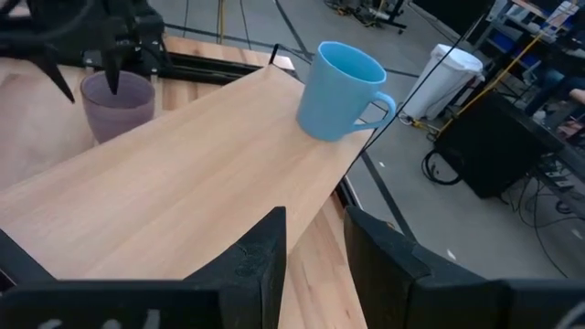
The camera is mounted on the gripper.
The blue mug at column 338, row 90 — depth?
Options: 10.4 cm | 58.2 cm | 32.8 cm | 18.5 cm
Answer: 32.8 cm
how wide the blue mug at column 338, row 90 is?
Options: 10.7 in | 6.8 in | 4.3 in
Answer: 4.3 in
